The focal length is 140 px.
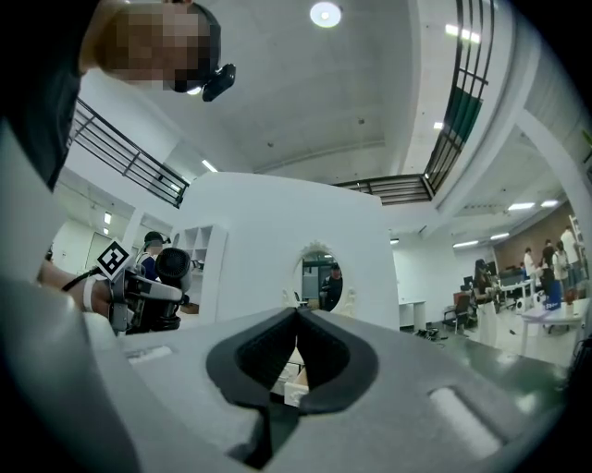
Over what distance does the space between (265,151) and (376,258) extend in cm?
565.6

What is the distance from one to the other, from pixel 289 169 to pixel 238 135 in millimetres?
2503

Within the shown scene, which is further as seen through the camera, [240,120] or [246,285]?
[240,120]

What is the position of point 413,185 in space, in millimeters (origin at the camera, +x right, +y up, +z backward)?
(2841, 1251, -2724)

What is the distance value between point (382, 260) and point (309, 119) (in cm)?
492.2

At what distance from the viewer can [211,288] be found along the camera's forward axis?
1.460 metres

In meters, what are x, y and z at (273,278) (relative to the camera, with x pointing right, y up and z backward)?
(-0.234, -0.424, -1.356)

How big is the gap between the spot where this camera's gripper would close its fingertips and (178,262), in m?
0.261

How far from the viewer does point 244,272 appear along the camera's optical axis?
4.923 ft

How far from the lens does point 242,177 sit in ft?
7.194

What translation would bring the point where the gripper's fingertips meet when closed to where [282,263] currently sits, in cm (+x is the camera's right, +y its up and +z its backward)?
(-13.5, -22.3, -127.2)

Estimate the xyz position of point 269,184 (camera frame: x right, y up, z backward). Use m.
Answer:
(-0.382, 0.736, -1.886)

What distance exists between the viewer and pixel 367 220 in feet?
4.109

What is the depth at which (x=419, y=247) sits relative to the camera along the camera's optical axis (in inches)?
127.28

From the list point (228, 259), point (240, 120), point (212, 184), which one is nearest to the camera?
point (228, 259)

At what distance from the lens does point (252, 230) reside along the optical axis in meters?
1.684

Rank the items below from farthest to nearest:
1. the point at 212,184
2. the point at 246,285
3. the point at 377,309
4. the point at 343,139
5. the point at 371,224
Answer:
the point at 343,139, the point at 212,184, the point at 246,285, the point at 371,224, the point at 377,309

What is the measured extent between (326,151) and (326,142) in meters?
0.349

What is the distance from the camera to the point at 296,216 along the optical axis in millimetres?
1526

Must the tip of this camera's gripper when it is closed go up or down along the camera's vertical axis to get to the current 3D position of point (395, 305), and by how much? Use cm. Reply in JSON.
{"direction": "down", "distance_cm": 50.7}

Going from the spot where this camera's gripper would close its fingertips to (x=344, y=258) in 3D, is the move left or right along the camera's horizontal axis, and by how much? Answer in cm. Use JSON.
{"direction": "right", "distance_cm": 43.1}

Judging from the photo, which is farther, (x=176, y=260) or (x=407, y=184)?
(x=407, y=184)

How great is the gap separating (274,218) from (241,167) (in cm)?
543.1

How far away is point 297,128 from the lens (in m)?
4.153

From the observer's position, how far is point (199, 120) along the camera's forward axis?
336.9 cm

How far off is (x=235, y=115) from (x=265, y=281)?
5303 millimetres

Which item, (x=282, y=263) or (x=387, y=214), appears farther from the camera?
(x=387, y=214)
